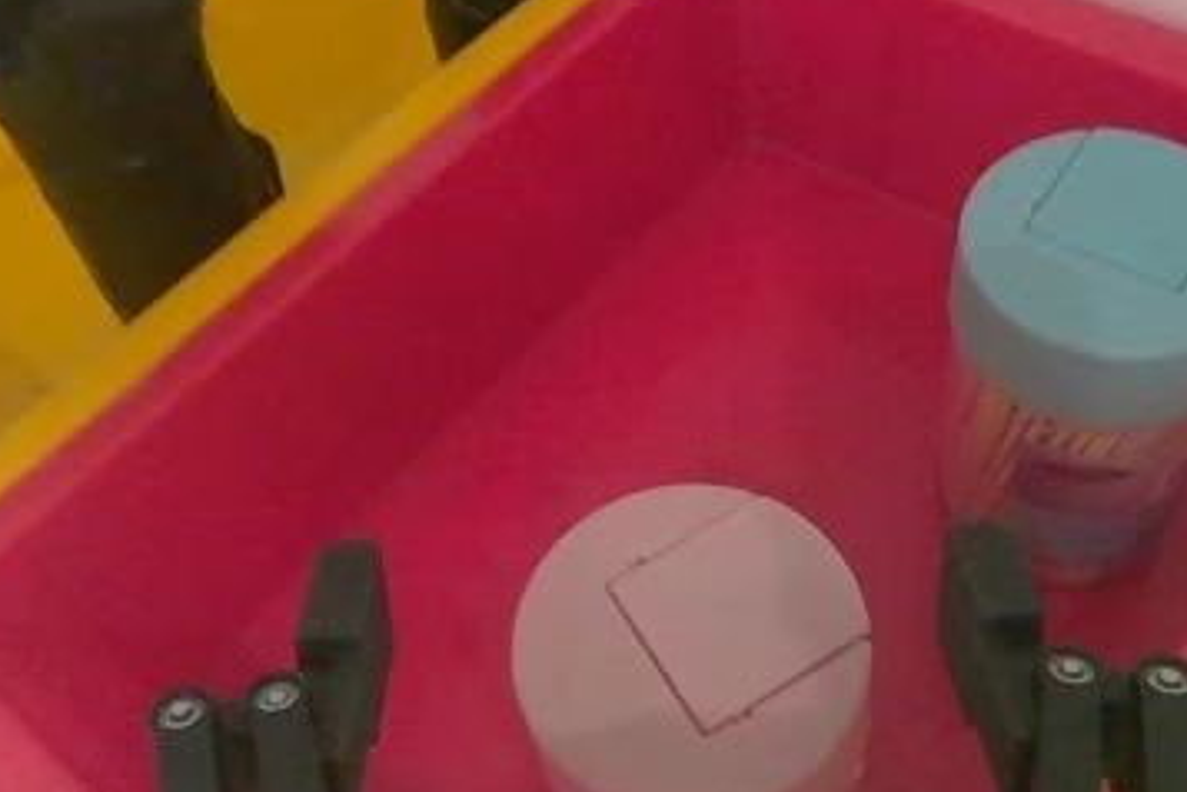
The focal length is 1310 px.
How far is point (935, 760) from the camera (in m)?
0.25
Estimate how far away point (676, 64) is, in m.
0.31
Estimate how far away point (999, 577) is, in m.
0.17
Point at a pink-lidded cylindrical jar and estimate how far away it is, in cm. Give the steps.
Pixel: (696, 663)
Opposite edges: (510, 658), (869, 658)
Span in pixels = 869 - 510 = 359 px
Actual span ≈ 4.9 cm
Depth = focal length · actual span / span in pixels = 1310 · 4.9 / 359 = 17.9 cm
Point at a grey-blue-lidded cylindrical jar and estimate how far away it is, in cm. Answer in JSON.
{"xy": [1112, 277], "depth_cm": 20.4}
